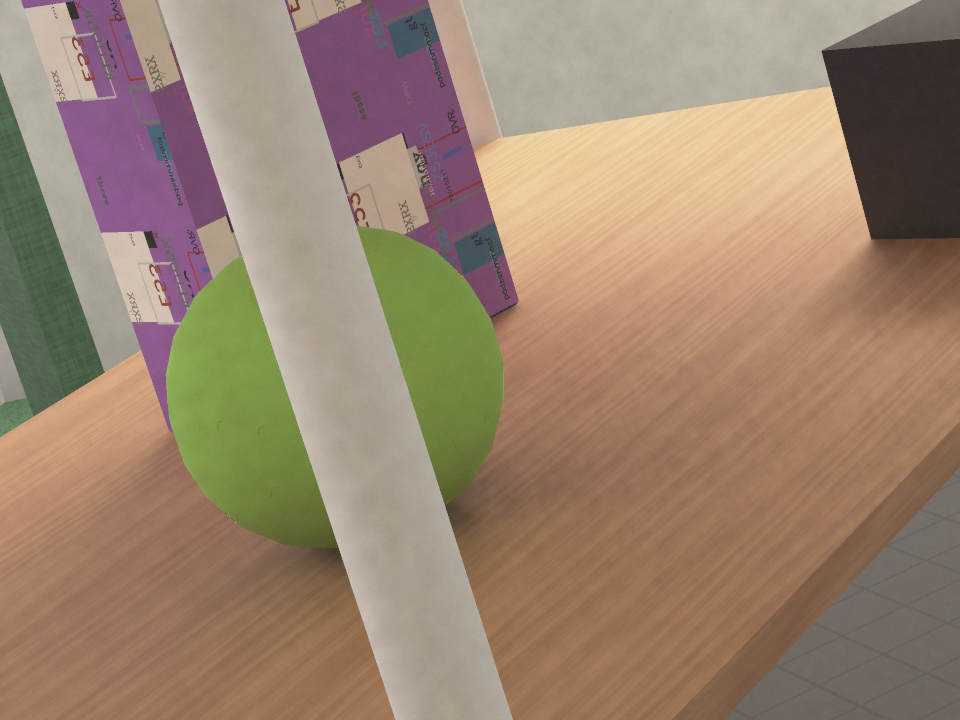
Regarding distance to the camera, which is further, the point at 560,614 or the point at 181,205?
the point at 181,205

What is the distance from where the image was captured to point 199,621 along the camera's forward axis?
1.733 feet

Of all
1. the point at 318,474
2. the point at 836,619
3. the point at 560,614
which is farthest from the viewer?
the point at 836,619

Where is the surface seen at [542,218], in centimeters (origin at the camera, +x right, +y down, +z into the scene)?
(1.7, -3.9, 76.2)

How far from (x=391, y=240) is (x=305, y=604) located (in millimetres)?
72

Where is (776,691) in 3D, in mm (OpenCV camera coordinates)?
(105, 117, 972)

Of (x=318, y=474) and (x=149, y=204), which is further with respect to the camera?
(x=149, y=204)

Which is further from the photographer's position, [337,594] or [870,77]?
[870,77]

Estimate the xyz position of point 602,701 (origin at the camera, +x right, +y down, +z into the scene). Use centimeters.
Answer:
(1.9, 5.4, 43.6)

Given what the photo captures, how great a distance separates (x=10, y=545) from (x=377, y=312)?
27.5 cm

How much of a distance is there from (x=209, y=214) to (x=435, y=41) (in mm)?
79

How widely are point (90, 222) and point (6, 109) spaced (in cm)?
109.3

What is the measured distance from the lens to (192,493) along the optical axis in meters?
0.61

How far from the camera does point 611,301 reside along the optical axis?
2.164 feet

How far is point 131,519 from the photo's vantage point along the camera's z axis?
0.60m

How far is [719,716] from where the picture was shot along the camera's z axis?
43.3 cm

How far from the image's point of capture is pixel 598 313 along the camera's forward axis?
0.65 m

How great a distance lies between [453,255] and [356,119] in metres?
0.04

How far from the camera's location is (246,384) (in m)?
0.51

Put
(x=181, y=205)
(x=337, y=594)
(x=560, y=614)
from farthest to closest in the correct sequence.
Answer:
(x=181, y=205) → (x=337, y=594) → (x=560, y=614)

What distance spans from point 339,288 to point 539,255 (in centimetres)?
37.2

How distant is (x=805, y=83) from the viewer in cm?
391.8

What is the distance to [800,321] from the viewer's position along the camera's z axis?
599 mm
